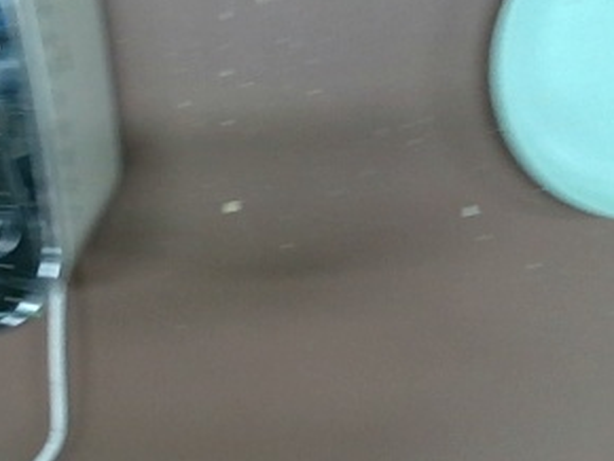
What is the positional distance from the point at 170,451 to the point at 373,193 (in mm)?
232

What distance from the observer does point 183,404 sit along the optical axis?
1.855 ft

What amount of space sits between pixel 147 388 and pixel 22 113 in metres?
0.29

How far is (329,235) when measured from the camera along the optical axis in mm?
532

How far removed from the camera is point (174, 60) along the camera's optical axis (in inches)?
19.24

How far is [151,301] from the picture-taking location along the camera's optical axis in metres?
0.54

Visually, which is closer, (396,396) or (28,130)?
(28,130)

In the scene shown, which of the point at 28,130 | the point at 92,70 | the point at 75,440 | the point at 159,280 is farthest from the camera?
the point at 75,440

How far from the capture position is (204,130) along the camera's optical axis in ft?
1.65

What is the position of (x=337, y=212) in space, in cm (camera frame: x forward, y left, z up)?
(52.7, -1.9, 1.2)

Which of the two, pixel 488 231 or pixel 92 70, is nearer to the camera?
pixel 92 70

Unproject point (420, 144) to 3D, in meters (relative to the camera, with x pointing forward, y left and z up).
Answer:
(0.517, -0.069, 0.053)

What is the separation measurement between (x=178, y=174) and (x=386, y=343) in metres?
0.18

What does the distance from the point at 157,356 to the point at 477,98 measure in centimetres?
26.6

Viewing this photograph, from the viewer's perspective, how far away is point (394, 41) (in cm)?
49.5

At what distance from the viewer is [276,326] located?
1.806ft

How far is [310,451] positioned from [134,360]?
13.9 cm

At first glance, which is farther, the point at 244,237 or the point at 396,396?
the point at 396,396

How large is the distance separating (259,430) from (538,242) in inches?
8.90

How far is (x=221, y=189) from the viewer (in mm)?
517

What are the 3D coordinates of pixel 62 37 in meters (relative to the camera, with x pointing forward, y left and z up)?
(0.367, 0.113, 0.090)

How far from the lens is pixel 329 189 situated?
0.52 m

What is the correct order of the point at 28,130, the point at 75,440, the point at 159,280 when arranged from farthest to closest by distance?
1. the point at 75,440
2. the point at 159,280
3. the point at 28,130
